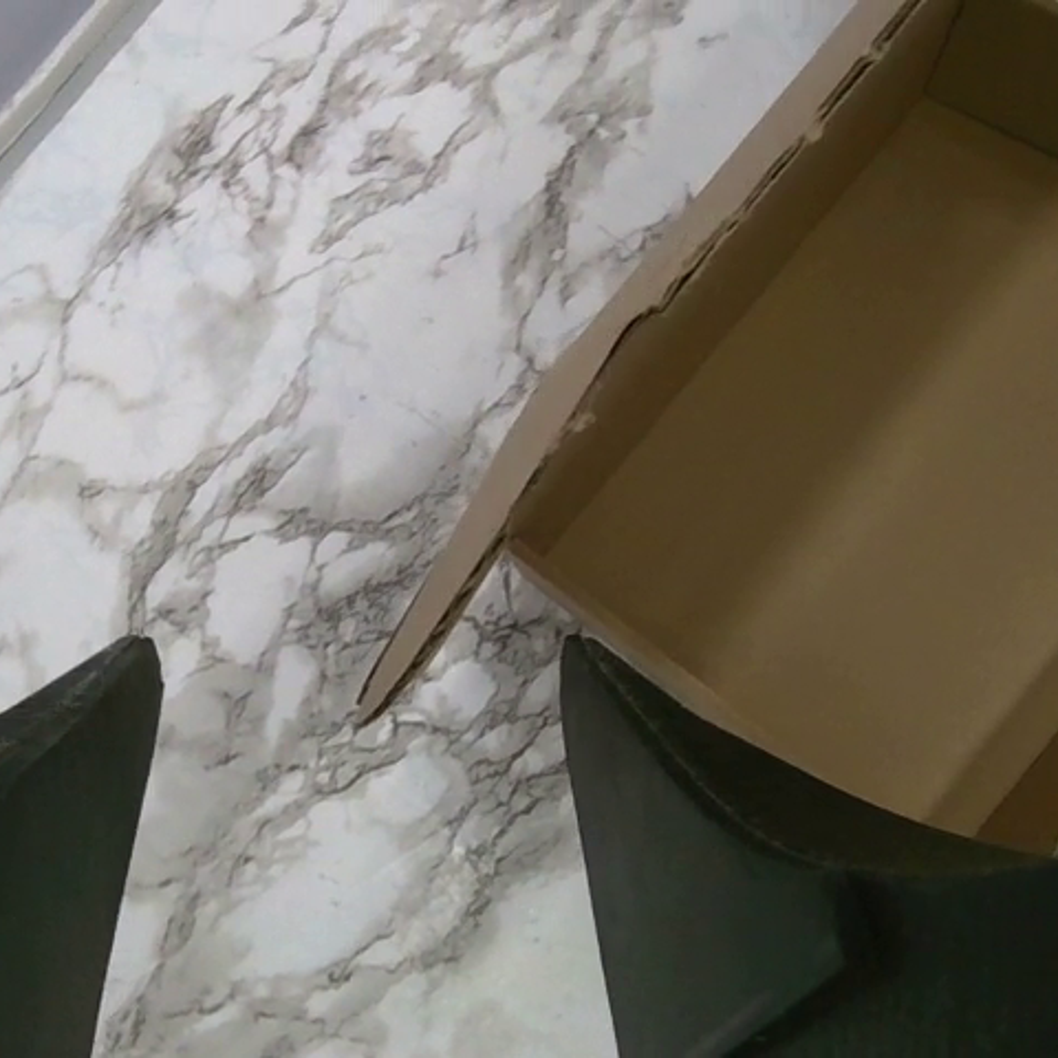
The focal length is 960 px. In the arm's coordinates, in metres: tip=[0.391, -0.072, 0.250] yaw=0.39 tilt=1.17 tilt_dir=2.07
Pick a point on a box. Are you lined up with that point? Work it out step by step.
Box: pixel (911, 474)
Spot straight below the gripper: (532, 751)
Offset right in the image ≈ 0.146 m
Offset up in the image ≈ 0.098 m
Image right, in the arm's axes = (cos(yaw), sin(yaw)) = (cos(0.39), sin(0.39)) = (0.925, 0.380)
Image up, in the arm's axes = (-sin(yaw), cos(yaw)) = (-0.380, 0.925)
Move = offset right × image right + offset up × image up = 0.146 × (0.925, 0.380) + 0.098 × (-0.380, 0.925) = (0.098, 0.146) m
Goal = tip + move = (0.391, -0.072) + (0.098, 0.146) = (0.489, 0.074) m
Length of the move = √(0.098² + 0.146²) = 0.176 m
Lined up (within 0.02 m)? 0.176 ≥ 0.02, so no
